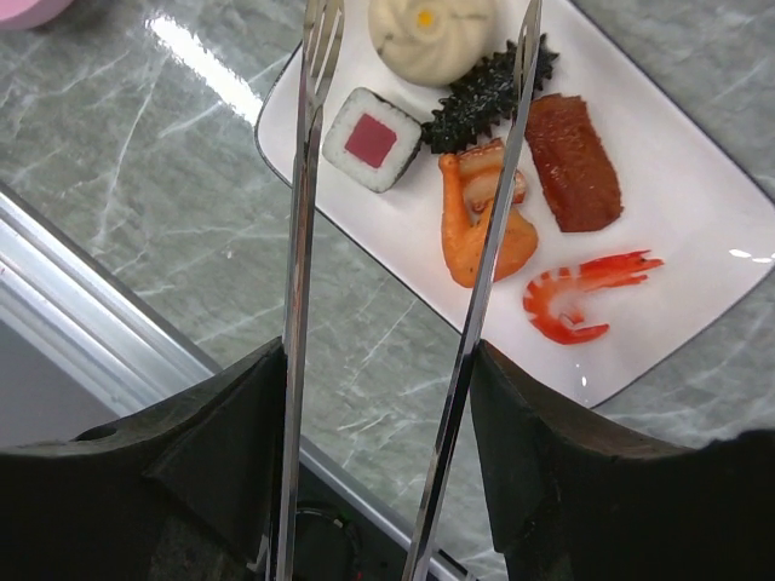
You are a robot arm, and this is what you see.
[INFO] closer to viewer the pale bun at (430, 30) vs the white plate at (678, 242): pale bun
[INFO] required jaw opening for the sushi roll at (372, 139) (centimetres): 4.4
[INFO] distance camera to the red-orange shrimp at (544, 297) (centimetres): 26.7
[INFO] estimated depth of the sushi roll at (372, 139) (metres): 0.240
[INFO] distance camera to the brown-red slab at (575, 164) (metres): 0.236
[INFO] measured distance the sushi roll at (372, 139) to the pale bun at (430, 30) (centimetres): 5.6
